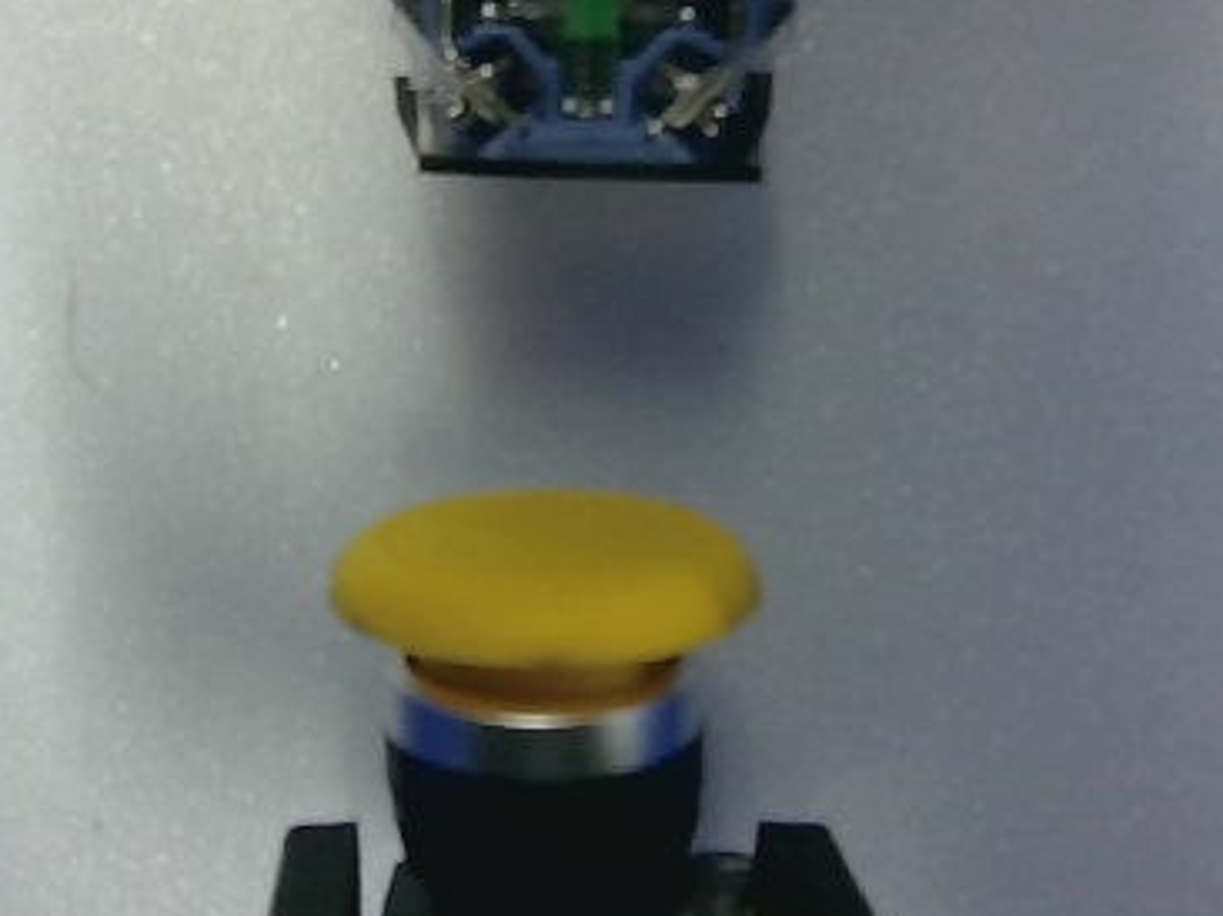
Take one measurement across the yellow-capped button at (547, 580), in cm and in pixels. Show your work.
True size ≈ 4.2 cm
Edge pixels: (335, 580), (756, 580)
Size in the image = 756 - 335 = 421 px
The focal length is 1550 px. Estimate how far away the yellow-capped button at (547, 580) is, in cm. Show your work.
Distance from the camera = focal length × true size / size in the image = 1550 × 4.2 / 421 = 15.5 cm
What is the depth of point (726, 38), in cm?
15.2
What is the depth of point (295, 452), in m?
0.190
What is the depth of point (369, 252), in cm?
18.7
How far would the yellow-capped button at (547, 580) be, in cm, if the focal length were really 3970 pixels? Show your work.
Distance from the camera = focal length × true size / size in the image = 3970 × 4.2 / 421 = 39.6 cm
